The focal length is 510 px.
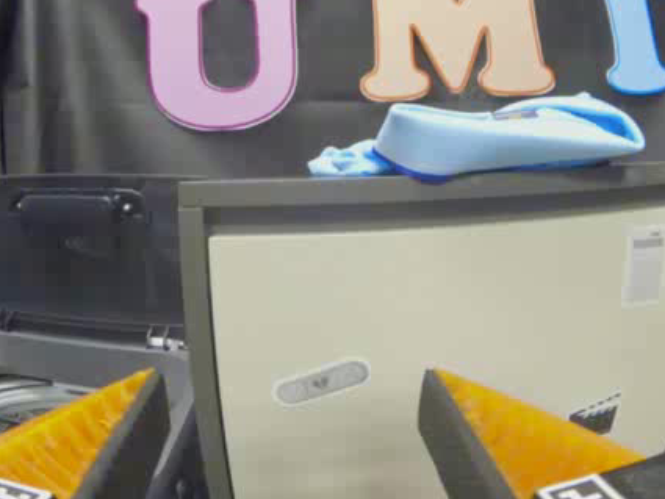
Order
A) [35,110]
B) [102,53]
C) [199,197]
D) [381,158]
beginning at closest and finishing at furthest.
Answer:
1. [199,197]
2. [381,158]
3. [35,110]
4. [102,53]

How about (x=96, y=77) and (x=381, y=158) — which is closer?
(x=381, y=158)

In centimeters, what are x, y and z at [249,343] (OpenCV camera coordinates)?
(-4.6, 6.2, 28.6)

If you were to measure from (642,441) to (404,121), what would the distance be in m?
0.38

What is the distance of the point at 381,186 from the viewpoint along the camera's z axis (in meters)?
0.28

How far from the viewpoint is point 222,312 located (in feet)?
0.92

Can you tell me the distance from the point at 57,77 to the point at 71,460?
85.9 cm

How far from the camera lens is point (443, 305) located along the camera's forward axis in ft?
0.98

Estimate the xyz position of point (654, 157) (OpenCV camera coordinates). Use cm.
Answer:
(59.4, -16.7, 79.4)

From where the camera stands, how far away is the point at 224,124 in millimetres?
787

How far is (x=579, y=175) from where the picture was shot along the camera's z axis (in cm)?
28.9

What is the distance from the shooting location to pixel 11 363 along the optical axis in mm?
557

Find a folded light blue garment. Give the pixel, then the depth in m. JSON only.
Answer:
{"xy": [499, 136], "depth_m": 0.259}

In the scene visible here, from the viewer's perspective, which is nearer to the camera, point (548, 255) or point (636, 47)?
point (548, 255)

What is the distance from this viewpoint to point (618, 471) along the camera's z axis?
7.9 cm

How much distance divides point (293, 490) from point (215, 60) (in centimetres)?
71.4

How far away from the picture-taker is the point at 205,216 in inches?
10.57

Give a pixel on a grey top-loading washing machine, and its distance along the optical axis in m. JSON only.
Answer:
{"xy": [5, 399], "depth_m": 0.534}

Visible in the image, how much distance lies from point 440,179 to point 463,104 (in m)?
0.54

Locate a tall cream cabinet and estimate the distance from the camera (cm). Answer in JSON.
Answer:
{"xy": [495, 327], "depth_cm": 30.8}
